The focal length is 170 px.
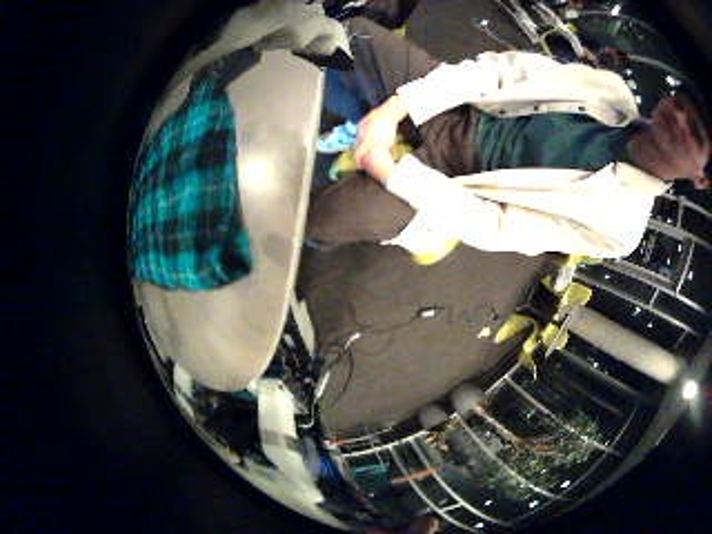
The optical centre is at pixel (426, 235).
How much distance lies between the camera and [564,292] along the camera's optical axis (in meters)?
2.01

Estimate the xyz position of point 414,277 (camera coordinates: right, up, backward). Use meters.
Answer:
(-0.088, -0.295, -1.155)

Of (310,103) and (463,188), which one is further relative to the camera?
(463,188)

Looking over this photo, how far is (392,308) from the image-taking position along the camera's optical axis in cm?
113.3

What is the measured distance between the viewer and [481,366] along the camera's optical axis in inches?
84.74

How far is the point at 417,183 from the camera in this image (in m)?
0.34

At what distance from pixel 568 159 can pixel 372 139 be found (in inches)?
16.12

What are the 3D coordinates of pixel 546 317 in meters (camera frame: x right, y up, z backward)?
(1.656, -1.142, -1.869)

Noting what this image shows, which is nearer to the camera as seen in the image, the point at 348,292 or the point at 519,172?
the point at 519,172

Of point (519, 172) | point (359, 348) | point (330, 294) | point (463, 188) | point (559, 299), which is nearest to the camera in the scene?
point (519, 172)

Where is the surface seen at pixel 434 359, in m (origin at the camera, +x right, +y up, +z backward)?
(0.080, -1.324, -1.526)

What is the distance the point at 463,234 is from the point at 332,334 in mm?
1179

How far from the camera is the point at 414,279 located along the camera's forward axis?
1160 mm

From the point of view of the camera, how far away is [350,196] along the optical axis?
14.25 inches

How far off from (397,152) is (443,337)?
5.356 feet

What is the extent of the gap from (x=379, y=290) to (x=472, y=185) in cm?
93.3

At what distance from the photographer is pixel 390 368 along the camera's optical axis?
1.28 m

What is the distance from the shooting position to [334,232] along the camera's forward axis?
1.239 ft

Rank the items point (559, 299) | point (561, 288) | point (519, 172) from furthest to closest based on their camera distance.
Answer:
point (561, 288), point (559, 299), point (519, 172)

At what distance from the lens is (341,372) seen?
3.475 ft

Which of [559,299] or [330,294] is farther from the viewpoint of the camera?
[559,299]

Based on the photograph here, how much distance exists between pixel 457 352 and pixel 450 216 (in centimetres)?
195.3

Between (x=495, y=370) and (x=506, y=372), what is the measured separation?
263 millimetres
